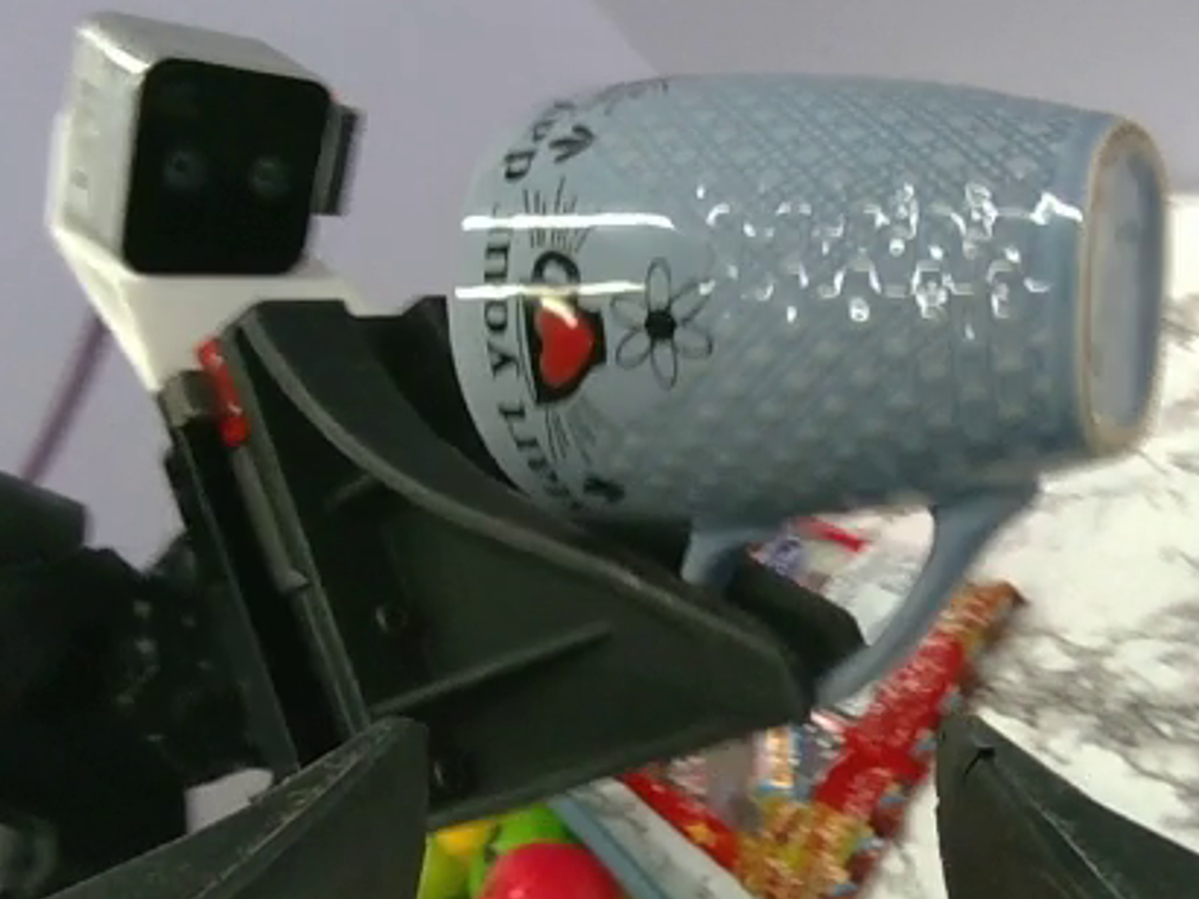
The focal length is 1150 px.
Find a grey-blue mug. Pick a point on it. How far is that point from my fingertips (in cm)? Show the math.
Where the fingertips would meet: pixel (678, 745), depth: about 14.9 cm
Grey-blue mug: pixel (759, 302), depth: about 14.7 cm
Ahead = object depth - fingertip depth = 14.7 - 14.9 = -0.2 cm
Right of the fingertips: about 1.1 cm
Down from the fingertips: about -5.7 cm
Distance = sqrt(ahead^2 + right^2 + down^2) = sqrt((-0.2)^2 + 1.1^2 + (-5.7)^2) = 5.8 cm
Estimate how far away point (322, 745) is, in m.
0.212
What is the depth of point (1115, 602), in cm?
58.9
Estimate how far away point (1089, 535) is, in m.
0.615
